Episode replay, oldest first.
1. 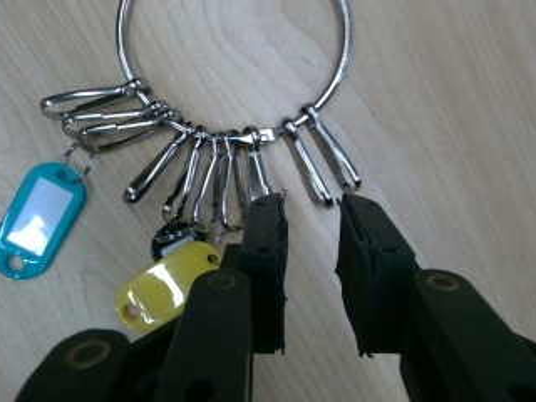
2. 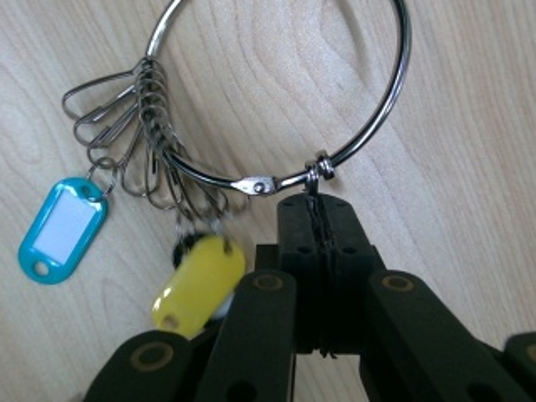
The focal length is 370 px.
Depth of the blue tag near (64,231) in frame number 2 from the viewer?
That's 0.139 m.

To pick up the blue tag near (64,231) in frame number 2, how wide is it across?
About 0.022 m across.

